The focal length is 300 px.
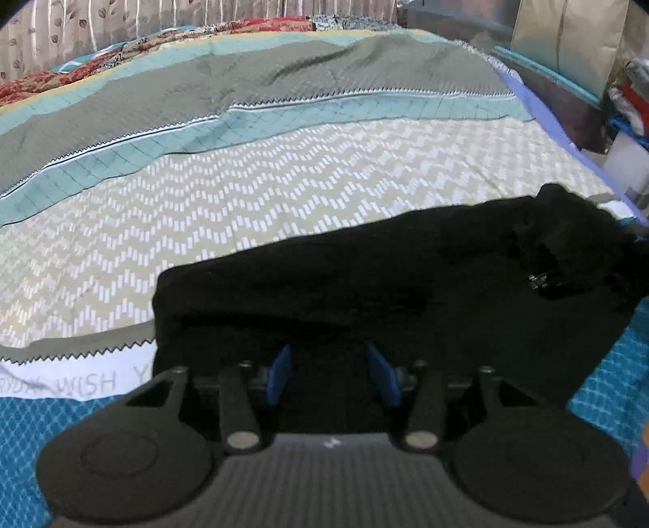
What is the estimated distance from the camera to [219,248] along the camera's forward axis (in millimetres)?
253

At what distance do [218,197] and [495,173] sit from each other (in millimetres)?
344

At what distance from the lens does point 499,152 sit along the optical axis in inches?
15.31

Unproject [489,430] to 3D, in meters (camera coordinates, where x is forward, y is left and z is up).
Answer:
(0.059, -0.038, -0.037)

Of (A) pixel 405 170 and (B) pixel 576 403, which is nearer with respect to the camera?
(B) pixel 576 403

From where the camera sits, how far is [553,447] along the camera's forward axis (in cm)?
4.8

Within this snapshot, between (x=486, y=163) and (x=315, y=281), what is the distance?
0.328 m

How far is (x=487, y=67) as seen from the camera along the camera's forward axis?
530mm

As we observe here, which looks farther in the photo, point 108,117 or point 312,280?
point 108,117

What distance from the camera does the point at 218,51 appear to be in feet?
1.519

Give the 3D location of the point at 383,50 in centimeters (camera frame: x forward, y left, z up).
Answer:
(49.8, -10.9, 48.0)

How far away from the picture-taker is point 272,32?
0.518m

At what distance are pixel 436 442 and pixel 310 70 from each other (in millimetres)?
580

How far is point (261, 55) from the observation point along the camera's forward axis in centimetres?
46.4

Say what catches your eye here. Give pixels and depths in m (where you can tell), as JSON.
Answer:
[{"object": "black pants", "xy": [385, 280]}, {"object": "striped quilt", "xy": [284, 171], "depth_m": 0.329}]

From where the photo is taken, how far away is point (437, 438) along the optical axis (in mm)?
59

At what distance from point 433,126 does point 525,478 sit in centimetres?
50.3

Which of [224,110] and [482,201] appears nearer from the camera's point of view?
[482,201]
